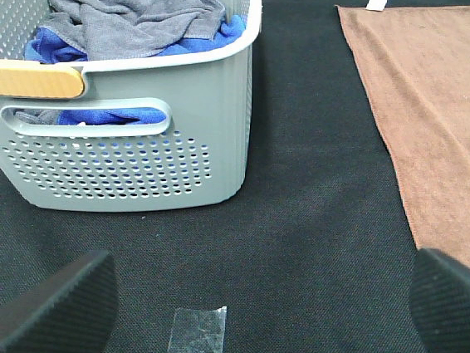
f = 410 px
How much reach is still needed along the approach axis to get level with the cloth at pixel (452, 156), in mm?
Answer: Approximately 352 millimetres.
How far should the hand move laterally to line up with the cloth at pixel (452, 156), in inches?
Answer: Estimate: 8.9 inches right.
